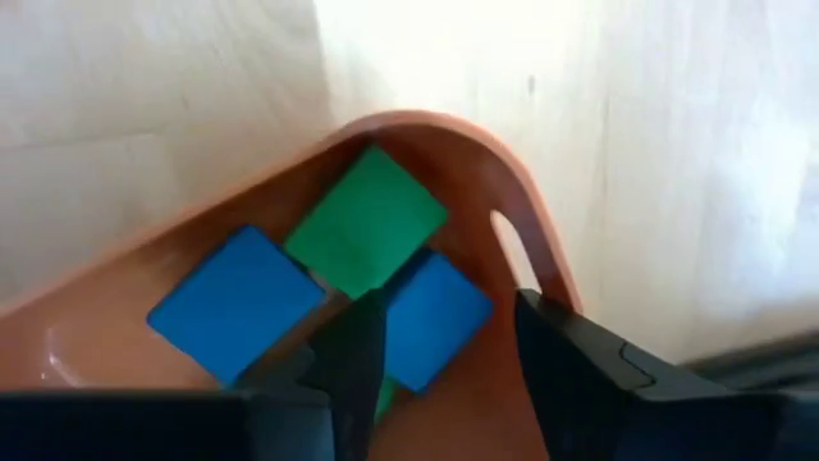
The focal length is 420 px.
Input: does the gripper's pointing line pass within 10 mm of the green block seen at (376, 217)
Output: no
Input: Tell me the sideways offset of the orange bin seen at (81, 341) relative to the end effector.
Output: Best guess: 112 mm to the left.
Input: Please report the up or down distance, in the wrist camera image, between the gripper's pointing line and the orange bin.
Output: Around 20 mm down, I think.
Input: How far in front of the tool tip does the green block seen at (376, 217) sit along the gripper's pointing direction, ignoring sideways offset?
Output: Looks like 13 mm.
Input: How far is it, along the gripper's heading, from the fingertips to the orange bin?
Output: That'd be 10 mm.
